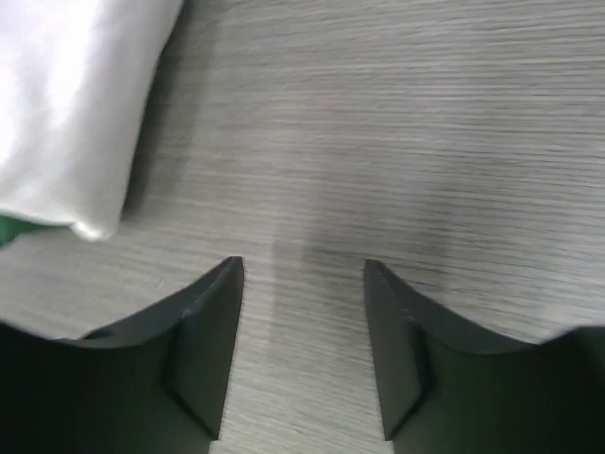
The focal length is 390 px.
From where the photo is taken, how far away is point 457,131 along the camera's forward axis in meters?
0.150

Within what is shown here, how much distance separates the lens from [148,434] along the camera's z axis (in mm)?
68

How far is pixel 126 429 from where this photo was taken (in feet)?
0.201

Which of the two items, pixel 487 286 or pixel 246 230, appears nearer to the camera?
pixel 487 286

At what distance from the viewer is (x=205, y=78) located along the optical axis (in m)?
0.195

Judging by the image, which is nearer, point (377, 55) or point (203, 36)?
point (377, 55)

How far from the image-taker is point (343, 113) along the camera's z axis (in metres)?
0.167

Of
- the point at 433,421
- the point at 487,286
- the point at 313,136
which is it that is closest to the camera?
the point at 433,421

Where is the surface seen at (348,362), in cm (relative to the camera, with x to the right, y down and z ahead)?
(2.0, 6.0, 17.0)

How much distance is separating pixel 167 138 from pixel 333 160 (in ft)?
0.306

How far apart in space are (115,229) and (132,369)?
0.160 m

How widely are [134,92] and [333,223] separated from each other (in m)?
0.113

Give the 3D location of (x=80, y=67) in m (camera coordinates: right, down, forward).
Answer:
(-0.099, -0.071, 0.172)

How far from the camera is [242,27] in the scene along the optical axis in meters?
0.185

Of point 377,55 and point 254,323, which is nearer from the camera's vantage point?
point 377,55

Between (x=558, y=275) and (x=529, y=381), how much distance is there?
118 millimetres

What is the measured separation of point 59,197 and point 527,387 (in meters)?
0.194

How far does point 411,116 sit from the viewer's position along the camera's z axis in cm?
15.7

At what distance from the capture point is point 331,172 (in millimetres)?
170

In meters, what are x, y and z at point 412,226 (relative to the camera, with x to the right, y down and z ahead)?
(0.045, 0.000, 0.158)

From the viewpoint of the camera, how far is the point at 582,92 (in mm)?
134

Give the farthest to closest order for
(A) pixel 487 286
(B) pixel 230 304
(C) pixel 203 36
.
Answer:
(C) pixel 203 36 → (A) pixel 487 286 → (B) pixel 230 304

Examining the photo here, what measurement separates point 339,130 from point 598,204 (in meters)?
0.101
